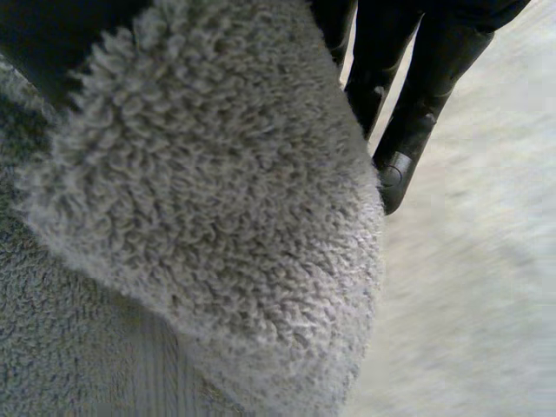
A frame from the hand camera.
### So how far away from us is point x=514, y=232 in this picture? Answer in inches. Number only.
19.4

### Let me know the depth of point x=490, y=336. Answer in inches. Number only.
17.7

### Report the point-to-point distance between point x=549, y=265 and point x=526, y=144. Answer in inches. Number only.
7.6

